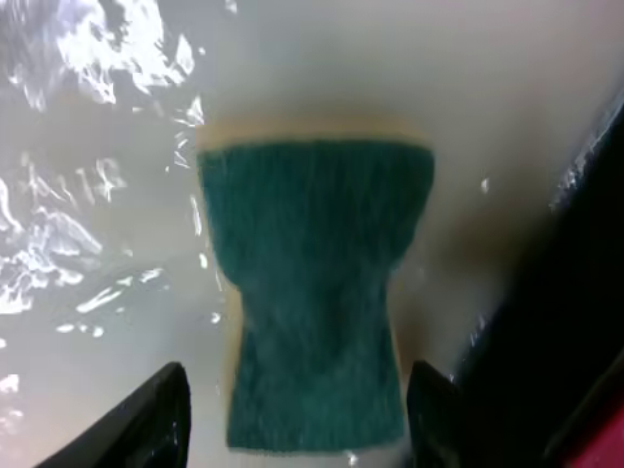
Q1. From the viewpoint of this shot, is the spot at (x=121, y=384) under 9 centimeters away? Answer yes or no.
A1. No.

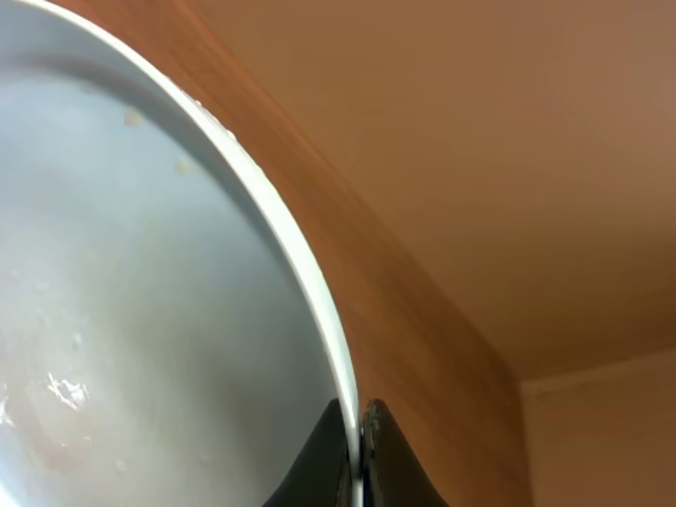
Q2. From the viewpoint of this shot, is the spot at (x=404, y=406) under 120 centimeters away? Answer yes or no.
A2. Yes.

